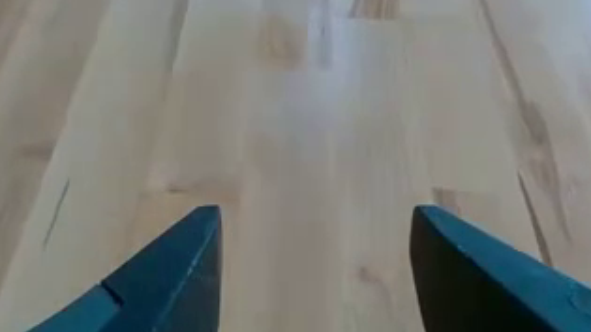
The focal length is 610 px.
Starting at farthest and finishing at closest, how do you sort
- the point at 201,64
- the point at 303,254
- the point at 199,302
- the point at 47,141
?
the point at 201,64, the point at 47,141, the point at 303,254, the point at 199,302

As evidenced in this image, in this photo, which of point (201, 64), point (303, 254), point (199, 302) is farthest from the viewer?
point (201, 64)

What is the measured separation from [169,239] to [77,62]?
0.848ft

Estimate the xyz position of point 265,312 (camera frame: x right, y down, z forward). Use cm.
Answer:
(-1.2, 5.6, 23.8)

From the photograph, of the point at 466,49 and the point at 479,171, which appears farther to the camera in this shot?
the point at 466,49

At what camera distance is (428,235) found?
0.10 meters

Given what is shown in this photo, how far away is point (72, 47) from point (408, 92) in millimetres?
184

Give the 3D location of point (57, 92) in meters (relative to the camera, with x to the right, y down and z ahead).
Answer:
(-0.121, -0.037, 0.303)

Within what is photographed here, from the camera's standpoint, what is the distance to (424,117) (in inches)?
12.47

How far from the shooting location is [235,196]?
27.3cm

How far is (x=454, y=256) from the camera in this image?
89mm

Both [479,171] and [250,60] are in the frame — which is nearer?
[479,171]

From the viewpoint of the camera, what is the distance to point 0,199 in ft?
0.85

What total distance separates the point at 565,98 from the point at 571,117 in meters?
0.01

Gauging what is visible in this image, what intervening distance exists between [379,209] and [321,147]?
0.04 meters

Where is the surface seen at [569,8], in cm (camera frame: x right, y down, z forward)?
(17.6, -10.2, 39.2)

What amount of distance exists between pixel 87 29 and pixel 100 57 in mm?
27

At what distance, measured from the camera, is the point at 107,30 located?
0.34 metres

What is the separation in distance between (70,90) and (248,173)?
104mm

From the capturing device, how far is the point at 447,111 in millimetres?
321

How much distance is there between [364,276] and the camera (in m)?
0.25

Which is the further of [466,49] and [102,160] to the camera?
[466,49]

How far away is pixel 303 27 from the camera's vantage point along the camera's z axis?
356 mm
